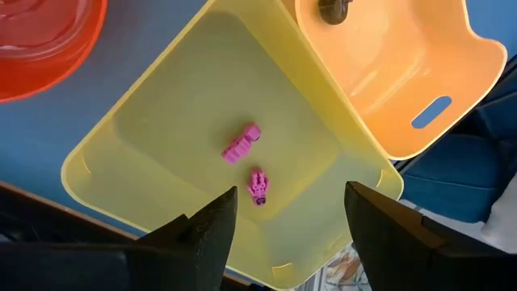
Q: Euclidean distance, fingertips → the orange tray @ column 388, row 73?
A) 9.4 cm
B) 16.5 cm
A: B
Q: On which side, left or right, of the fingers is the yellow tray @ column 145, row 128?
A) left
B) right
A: A
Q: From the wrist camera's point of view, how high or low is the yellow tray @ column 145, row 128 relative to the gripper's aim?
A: 0.6 cm up
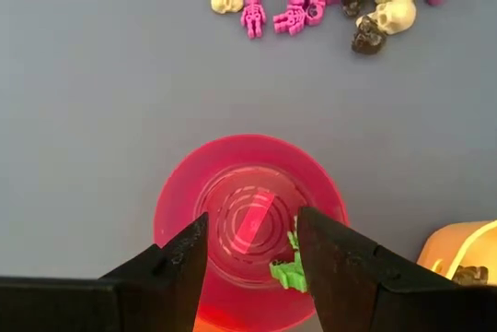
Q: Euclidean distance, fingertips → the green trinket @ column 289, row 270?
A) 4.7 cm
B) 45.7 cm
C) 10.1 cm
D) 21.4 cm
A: C
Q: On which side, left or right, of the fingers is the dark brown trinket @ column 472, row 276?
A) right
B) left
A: A
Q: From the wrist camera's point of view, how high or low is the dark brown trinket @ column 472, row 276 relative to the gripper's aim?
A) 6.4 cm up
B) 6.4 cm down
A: B
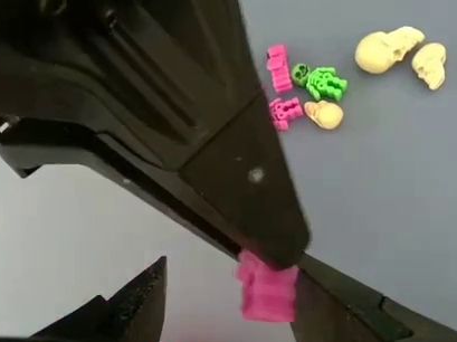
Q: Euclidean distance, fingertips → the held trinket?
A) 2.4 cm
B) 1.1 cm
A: A
